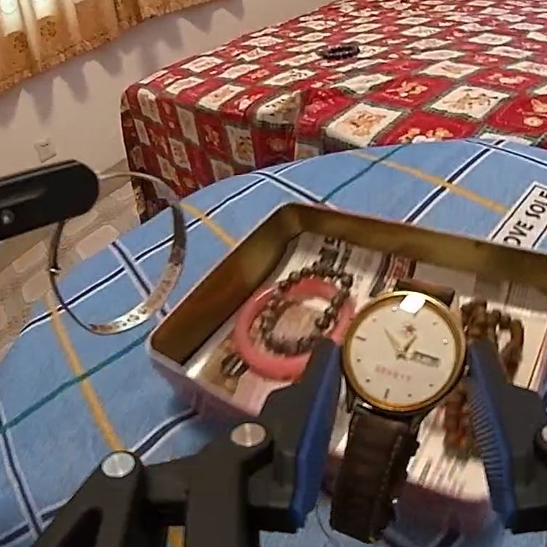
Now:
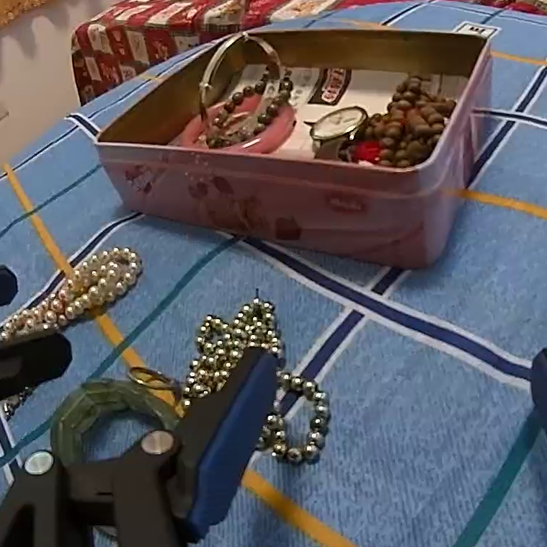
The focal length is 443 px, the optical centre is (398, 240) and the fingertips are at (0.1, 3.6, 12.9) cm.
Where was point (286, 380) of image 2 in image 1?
out of view
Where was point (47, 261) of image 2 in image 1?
[104, 445]
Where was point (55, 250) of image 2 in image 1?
[111, 435]
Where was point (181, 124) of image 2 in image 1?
[234, 300]
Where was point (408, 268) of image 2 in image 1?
[464, 532]
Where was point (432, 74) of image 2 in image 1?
[501, 279]
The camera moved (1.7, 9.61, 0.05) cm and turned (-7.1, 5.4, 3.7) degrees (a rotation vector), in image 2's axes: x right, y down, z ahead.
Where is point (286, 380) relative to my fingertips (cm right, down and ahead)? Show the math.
Match in image 1: out of view, so can't triangulate
Depth ≈ 14.5 cm
Right of the camera ≈ -3.9 cm
Down from the camera ≈ 4.9 cm
From the fingertips = (right, down, depth) - fingertips = (-3.9, 4.9, 14.5) - (0.1, 3.6, 12.9) = (-4.0, 1.3, 1.6) cm
If I closed now, would that point be between the fingertips? maybe
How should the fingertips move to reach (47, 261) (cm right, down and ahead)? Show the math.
Match in image 1: (104, 445)
Lens distortion: too large to triangulate
Depth ≈ 19.4 cm
Right of the camera ≈ -20.0 cm
Down from the camera ≈ 1.2 cm
From the fingertips = (right, down, depth) - fingertips = (-20.0, 1.2, 19.4) - (0.1, 3.6, 12.9) = (-20.1, -2.4, 6.5) cm
If I closed now, would that point be between the fingertips? no
